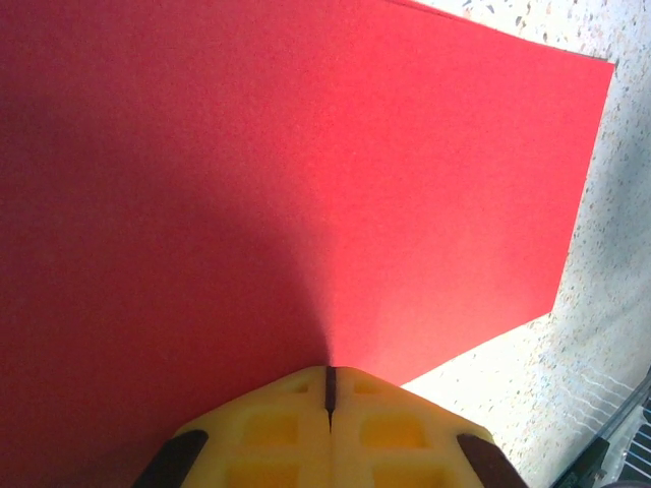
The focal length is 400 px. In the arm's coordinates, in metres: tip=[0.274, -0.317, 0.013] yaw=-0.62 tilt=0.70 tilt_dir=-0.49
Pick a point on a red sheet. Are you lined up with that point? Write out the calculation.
Red sheet: at (256, 190)
Spot straight below the gripper: (325, 384)
Error right in the picture ≈ -0.015 m
Error up in the picture ≈ 0.051 m
Picture right, in the arm's axes = (cos(yaw), sin(yaw)) = (cos(-0.62), sin(-0.62)) = (0.814, -0.581)
Picture up, in the arm's axes = (-sin(yaw), cos(yaw)) = (0.581, 0.814)
Move = error right × picture right + error up × picture up = -0.015 × (0.814, -0.581) + 0.051 × (0.581, 0.814) = (0.017, 0.050) m
Target = tip + move = (0.274, -0.317) + (0.017, 0.050) = (0.291, -0.267) m
Distance to move = √(0.017² + 0.050²) = 0.053 m
Lined up (within 0.02 m)? 0.053 ≥ 0.02, so no
